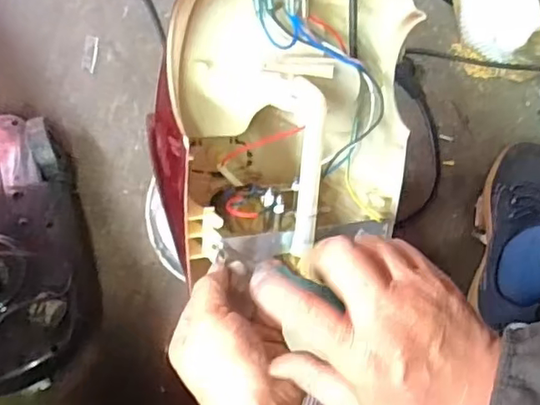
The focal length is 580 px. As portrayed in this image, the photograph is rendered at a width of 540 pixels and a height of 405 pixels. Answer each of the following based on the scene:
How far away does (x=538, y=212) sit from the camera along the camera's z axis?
0.698 meters

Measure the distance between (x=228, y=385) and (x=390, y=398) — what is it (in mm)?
131

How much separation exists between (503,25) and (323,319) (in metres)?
0.673

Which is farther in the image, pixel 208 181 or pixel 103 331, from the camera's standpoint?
pixel 103 331

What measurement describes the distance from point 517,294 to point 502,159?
8.28 inches

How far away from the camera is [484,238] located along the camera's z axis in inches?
31.86

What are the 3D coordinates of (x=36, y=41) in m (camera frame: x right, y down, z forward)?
(-0.364, -0.258, 1.016)

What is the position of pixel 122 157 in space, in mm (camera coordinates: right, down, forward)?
(-216, -68, 935)

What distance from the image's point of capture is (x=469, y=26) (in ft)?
2.768

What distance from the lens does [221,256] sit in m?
0.494

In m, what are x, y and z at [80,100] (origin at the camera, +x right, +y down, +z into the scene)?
(-0.284, -0.157, 0.966)

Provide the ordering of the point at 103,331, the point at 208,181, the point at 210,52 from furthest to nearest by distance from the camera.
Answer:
the point at 103,331 > the point at 208,181 > the point at 210,52

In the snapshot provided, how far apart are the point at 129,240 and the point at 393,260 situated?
2.112ft

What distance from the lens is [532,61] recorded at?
2.672ft

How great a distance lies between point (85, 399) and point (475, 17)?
0.771 metres

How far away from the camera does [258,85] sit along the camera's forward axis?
53.3 cm

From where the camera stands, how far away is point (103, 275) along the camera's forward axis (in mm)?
902

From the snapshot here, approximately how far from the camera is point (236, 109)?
54.1cm

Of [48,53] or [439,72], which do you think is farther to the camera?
[48,53]

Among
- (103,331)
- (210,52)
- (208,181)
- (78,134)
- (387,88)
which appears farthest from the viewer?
(78,134)

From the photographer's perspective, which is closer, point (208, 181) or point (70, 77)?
point (208, 181)

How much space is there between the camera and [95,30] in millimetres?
998

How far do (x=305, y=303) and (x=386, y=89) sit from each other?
32.8 centimetres
